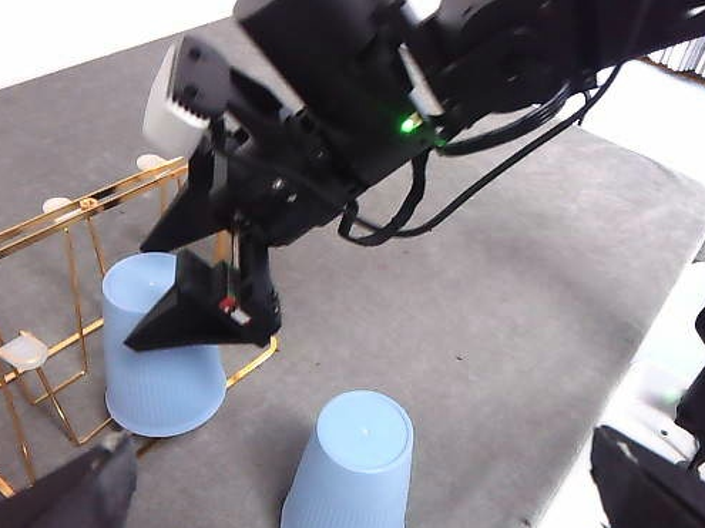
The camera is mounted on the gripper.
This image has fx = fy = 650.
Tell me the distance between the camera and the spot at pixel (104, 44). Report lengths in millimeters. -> Around 939 mm
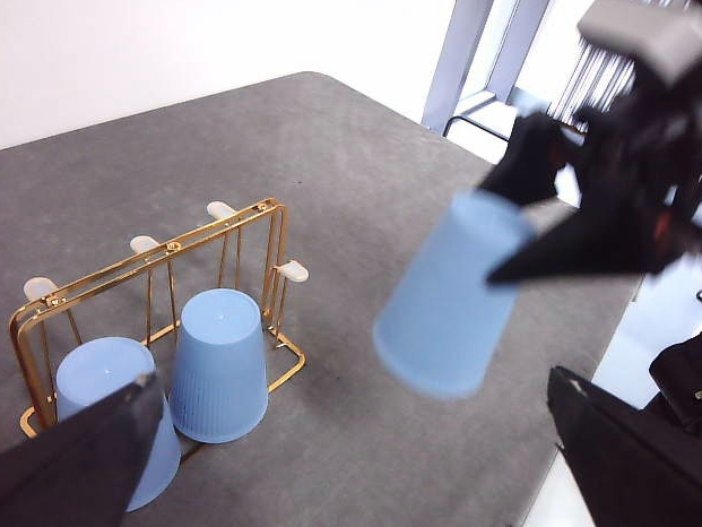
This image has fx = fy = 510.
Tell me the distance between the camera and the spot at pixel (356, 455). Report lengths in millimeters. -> Around 485 mm
